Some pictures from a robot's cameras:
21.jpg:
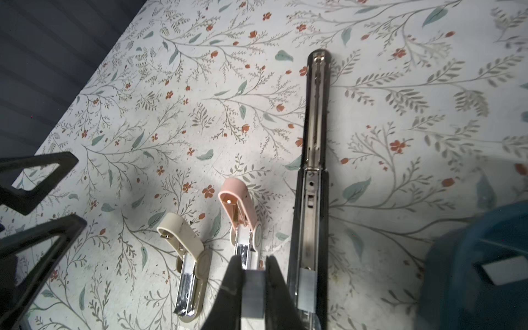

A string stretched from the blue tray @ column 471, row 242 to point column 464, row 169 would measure 10 centimeters.
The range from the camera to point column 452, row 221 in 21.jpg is 16 centimeters.
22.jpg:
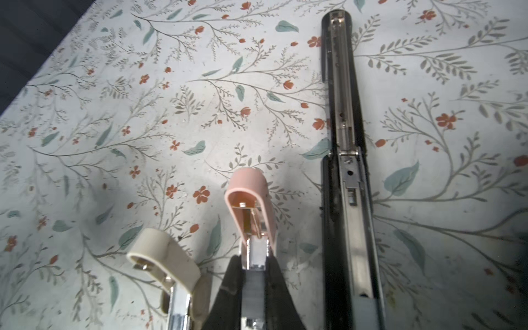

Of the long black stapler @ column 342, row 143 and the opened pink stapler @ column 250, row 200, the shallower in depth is the opened pink stapler.
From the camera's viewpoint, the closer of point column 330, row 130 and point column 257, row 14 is point column 330, row 130.
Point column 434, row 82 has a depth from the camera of 16 centimeters.
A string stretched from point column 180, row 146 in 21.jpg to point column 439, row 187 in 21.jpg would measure 30 centimeters.
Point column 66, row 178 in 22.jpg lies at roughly 24 centimeters from the camera.
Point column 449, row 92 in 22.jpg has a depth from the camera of 16 centimeters.
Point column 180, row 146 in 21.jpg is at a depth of 28 centimeters.
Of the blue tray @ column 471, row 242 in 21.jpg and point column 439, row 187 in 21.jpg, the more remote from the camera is point column 439, row 187 in 21.jpg.
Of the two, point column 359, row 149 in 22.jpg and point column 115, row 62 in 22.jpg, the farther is point column 115, row 62 in 22.jpg.
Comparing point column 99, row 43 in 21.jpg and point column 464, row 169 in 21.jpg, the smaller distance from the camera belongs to point column 464, row 169 in 21.jpg.
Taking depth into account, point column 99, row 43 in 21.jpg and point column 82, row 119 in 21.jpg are 23 centimeters apart.
